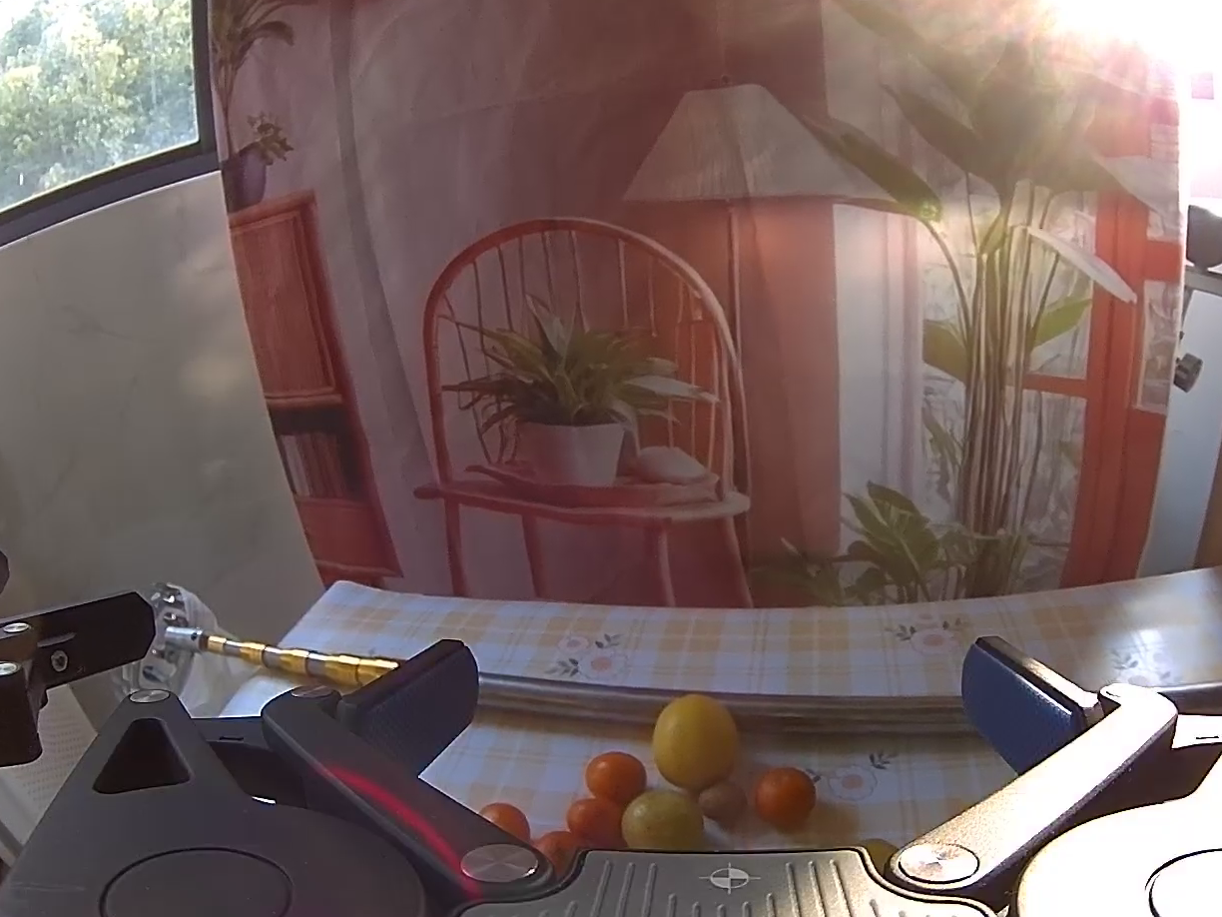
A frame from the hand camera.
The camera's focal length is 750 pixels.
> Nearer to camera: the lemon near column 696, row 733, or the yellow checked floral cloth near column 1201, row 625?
the lemon
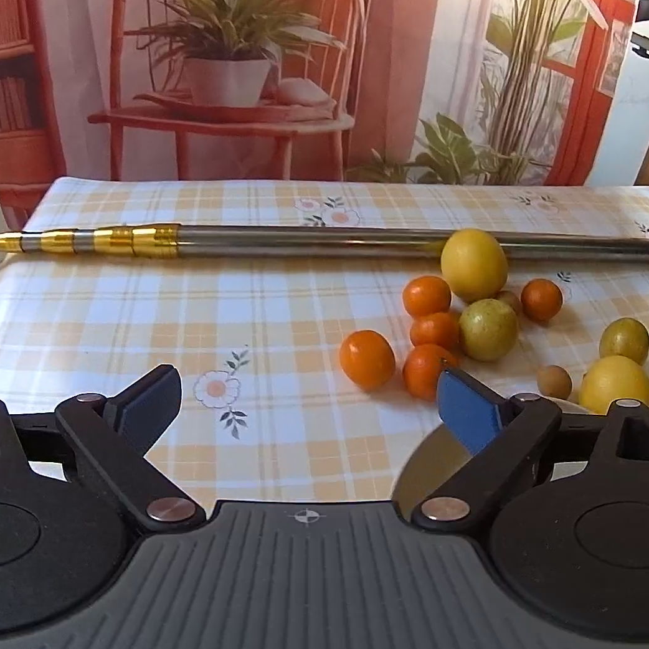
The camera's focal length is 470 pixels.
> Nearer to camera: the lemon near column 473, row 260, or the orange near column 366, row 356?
the orange
